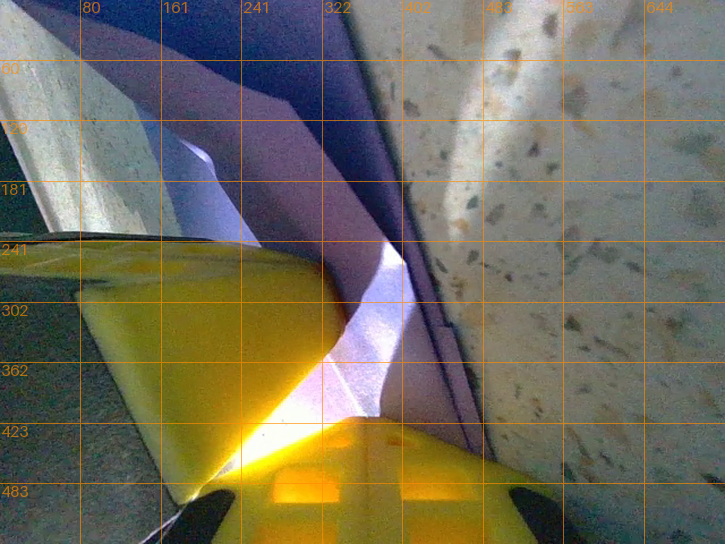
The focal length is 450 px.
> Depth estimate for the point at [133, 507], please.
The camera is 6.1 centimeters from the point at [133, 507].
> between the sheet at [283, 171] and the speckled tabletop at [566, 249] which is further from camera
the sheet
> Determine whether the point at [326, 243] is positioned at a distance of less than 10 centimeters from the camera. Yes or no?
Yes
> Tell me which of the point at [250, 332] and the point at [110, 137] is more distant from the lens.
I think the point at [110, 137].
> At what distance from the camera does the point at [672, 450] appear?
Roughly 4.7 centimeters.
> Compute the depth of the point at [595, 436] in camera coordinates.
5.4 centimeters.
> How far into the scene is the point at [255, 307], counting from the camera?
The depth is 6.9 centimeters.
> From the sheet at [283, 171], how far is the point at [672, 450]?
roughly 6.8 centimeters
